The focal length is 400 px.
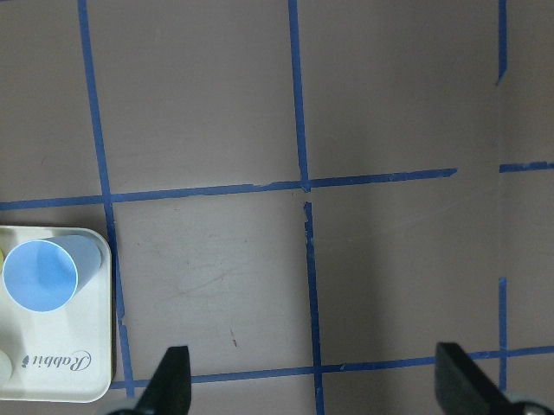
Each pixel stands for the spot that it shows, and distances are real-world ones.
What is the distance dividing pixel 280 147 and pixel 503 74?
0.28 m

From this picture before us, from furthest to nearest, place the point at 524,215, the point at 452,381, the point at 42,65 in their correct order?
the point at 524,215 > the point at 42,65 > the point at 452,381

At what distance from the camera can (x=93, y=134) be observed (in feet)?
1.55

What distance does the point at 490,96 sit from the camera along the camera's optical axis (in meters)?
0.48

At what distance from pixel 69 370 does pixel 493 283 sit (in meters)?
0.55

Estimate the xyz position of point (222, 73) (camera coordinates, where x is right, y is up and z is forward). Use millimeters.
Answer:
(-66, 159, 468)

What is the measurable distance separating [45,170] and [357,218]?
0.38 metres

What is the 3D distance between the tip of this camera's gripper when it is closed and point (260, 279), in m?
0.34

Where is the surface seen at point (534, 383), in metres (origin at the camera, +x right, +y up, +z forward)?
(0.335, -0.229, 0.524)

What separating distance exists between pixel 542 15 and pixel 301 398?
0.55 m

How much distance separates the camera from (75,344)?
1.647 feet

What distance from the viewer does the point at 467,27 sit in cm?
46.8

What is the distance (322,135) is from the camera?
1.573 feet

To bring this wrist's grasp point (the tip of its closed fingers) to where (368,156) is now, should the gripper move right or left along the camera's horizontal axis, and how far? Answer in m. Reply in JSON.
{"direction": "right", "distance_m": 0.095}

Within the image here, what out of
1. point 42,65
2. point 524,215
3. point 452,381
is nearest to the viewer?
point 452,381

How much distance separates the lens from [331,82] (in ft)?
1.55

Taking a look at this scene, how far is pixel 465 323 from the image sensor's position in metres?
0.51

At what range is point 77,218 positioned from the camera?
485 mm

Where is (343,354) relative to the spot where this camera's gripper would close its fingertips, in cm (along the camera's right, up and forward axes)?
(6.9, -12.8, 35.4)

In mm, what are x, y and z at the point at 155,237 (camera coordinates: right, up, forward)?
(-151, -34, 490)

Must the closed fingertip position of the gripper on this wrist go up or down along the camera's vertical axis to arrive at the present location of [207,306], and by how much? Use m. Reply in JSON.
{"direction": "down", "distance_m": 0.065}

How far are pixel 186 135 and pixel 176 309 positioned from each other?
21.5cm

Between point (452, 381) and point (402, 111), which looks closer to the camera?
point (452, 381)

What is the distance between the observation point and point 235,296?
502 mm

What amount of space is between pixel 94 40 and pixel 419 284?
48.6 cm

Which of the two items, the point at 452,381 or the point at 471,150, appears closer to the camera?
the point at 452,381

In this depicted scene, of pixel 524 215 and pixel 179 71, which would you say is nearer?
pixel 179 71
